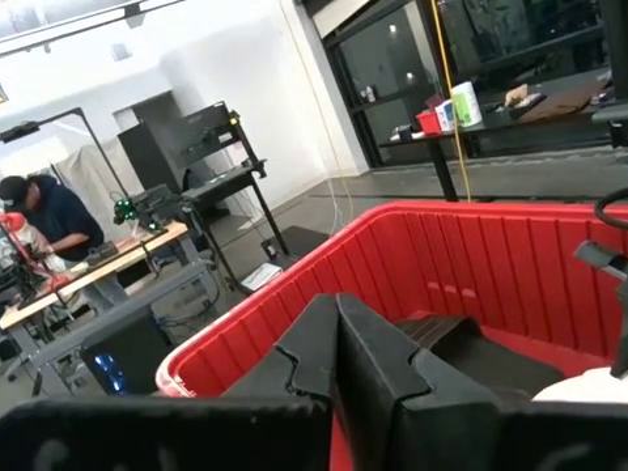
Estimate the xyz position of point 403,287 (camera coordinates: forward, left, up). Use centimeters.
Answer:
(72.6, -15.1, -8.8)

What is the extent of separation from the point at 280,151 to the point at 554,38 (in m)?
2.874

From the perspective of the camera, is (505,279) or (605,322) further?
(505,279)

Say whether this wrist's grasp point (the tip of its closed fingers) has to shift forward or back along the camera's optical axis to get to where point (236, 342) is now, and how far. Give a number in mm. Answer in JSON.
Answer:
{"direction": "forward", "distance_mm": 445}

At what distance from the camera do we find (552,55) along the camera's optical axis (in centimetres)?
340.1

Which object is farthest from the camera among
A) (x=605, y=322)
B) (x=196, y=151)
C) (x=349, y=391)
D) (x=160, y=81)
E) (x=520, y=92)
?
(x=160, y=81)

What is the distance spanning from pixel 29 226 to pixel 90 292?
26.00 inches

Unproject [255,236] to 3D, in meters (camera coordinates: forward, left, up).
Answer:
(4.430, 0.618, -0.008)

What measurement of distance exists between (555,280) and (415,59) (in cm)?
403.5

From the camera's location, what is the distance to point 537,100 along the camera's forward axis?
2159mm

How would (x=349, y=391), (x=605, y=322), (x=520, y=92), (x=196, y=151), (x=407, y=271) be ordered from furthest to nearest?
(x=196, y=151) → (x=520, y=92) → (x=407, y=271) → (x=605, y=322) → (x=349, y=391)

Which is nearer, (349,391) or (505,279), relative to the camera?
(349,391)

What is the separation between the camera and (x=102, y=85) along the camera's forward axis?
4.312 metres

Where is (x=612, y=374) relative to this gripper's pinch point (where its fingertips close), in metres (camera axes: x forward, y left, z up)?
(0.291, -0.272, -0.109)

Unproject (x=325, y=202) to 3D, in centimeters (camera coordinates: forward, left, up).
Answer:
(486.8, -11.8, 38.0)

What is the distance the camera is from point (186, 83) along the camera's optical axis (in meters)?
4.560

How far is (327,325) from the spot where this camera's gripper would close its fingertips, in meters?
0.027

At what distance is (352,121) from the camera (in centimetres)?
522.4

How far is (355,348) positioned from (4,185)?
11.131 feet

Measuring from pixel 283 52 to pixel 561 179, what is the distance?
3288 mm

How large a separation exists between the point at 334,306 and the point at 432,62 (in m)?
4.346

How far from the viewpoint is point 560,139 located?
3.540 m

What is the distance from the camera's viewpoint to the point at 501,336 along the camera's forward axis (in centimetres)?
62.2

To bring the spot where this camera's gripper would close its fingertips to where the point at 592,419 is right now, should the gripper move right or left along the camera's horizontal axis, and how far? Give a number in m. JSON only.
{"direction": "right", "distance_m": 0.017}

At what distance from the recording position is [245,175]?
10.251 feet

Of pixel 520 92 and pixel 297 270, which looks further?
pixel 520 92

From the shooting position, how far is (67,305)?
277.4 centimetres
